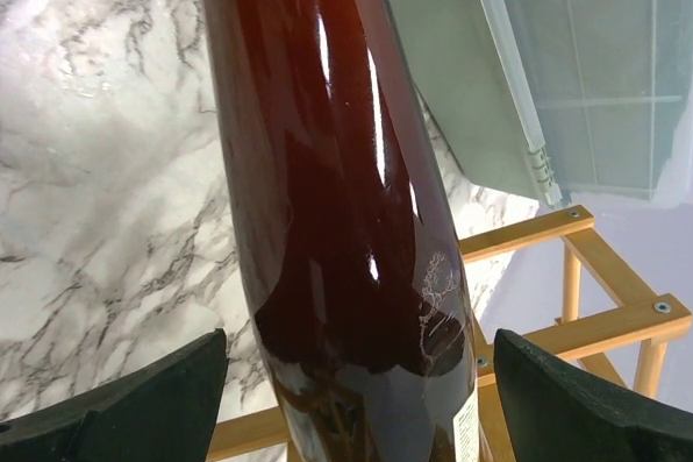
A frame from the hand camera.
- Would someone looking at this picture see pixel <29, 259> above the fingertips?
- yes
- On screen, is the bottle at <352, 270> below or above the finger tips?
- above
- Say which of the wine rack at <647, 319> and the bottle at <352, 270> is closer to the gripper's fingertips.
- the bottle
